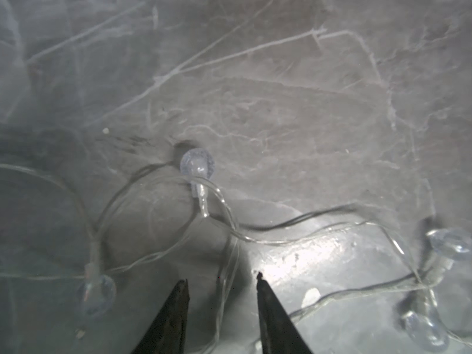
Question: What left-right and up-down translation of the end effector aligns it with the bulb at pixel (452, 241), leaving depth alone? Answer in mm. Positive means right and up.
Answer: 135, 4

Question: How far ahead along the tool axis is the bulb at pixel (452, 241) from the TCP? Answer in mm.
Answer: 27

